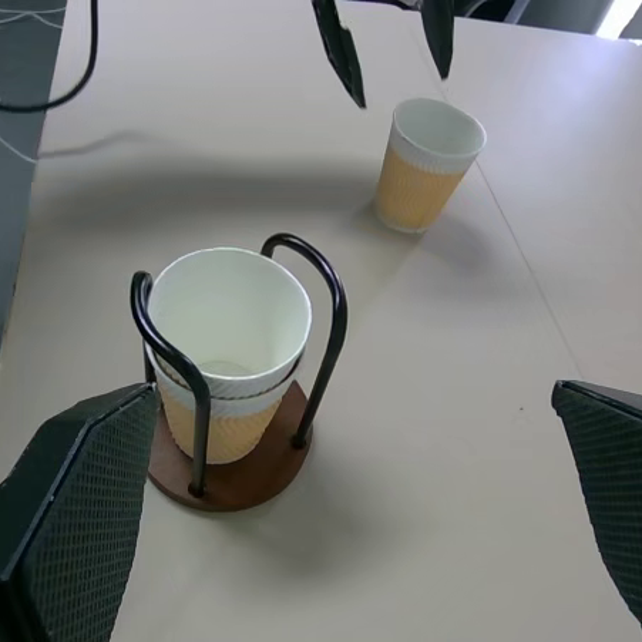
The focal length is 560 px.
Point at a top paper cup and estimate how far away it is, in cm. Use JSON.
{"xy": [227, 305], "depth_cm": 27.9}
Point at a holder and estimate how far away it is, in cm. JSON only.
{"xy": [239, 484], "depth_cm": 30.5}
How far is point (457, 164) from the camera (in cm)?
40.7
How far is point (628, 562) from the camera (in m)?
0.081
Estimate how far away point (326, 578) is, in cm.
29.4
